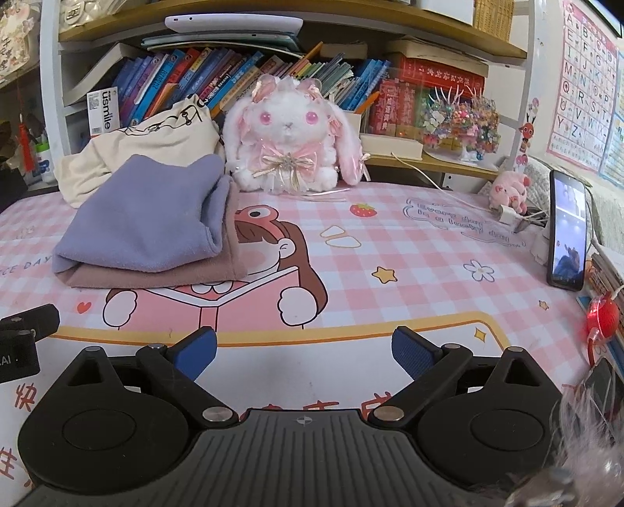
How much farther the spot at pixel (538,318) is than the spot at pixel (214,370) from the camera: 1.8 in.
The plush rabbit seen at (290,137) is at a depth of 14.5 in.
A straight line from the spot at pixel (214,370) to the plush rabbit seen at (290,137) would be 12.1 in long.
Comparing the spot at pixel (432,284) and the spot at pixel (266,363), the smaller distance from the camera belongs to the spot at pixel (266,363).
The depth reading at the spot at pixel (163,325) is 8.4 in.
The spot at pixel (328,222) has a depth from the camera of 14.2 in.
